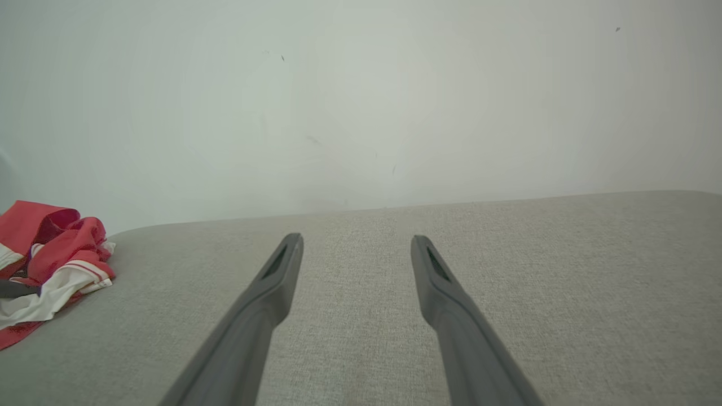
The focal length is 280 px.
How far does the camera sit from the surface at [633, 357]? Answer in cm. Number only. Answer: 15.5
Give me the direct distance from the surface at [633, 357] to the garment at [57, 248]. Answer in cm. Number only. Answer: 56.5
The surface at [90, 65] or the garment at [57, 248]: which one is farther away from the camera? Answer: surface at [90, 65]
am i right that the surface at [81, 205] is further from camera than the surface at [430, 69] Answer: Yes.
